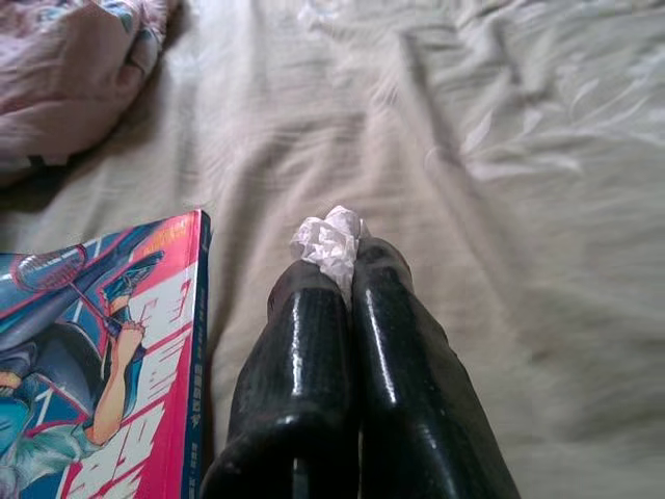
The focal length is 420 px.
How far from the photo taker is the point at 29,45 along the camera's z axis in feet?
1.268

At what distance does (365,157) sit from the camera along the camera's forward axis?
31.2cm

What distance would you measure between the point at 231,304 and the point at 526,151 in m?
0.216

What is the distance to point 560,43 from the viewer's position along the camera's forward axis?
37.9 cm

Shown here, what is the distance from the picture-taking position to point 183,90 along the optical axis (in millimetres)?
465

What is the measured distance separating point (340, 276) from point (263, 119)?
33.1 centimetres

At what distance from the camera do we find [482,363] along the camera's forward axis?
0.595 feet

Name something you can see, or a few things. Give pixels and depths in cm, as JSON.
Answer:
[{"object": "small crumpled white paper scrap", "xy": [329, 235], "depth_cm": 9.9}]

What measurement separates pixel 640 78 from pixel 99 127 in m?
0.473

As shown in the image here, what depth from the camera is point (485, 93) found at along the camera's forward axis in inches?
13.37

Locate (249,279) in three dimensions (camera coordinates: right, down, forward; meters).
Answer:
(-0.048, 0.018, 0.244)

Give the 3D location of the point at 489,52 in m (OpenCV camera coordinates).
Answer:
(0.151, -0.187, 0.392)

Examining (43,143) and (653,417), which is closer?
(653,417)

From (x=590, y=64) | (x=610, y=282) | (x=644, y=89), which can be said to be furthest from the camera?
(x=590, y=64)

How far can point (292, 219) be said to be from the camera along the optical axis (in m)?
0.274

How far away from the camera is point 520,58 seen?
1.225 feet

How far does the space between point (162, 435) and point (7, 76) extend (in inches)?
15.33

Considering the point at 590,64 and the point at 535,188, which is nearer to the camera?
the point at 535,188
